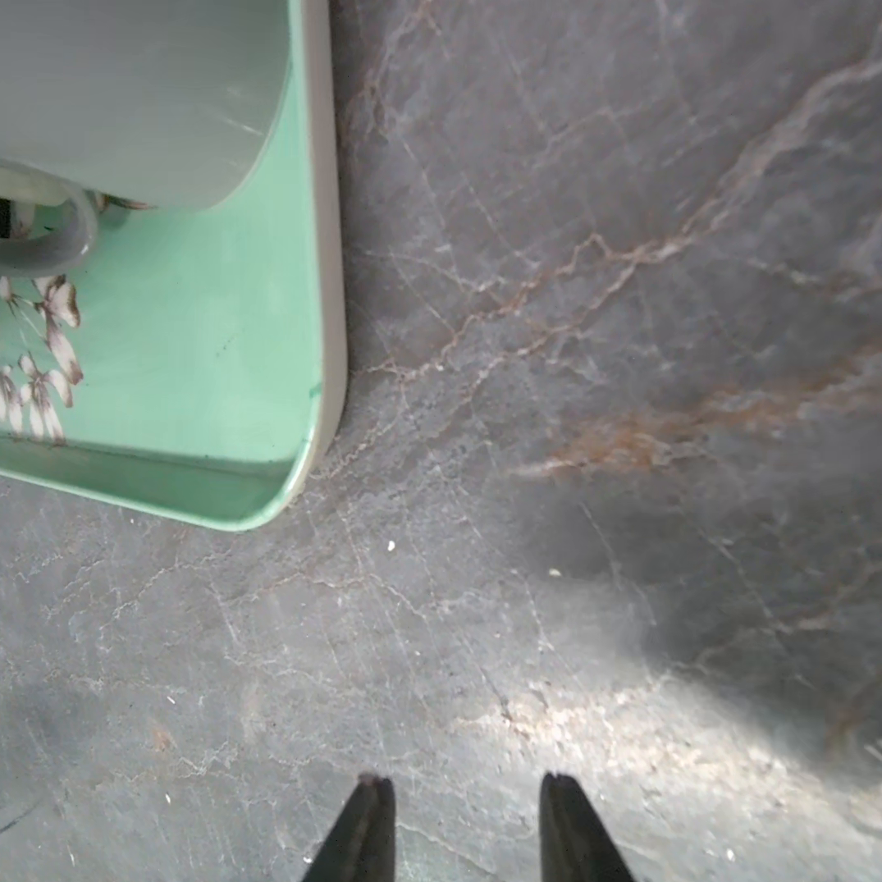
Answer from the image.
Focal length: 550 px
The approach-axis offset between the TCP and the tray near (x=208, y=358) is 10.4 cm.
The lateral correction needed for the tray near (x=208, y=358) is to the left.
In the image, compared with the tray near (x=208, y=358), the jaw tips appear lower.
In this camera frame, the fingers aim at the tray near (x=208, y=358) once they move up.
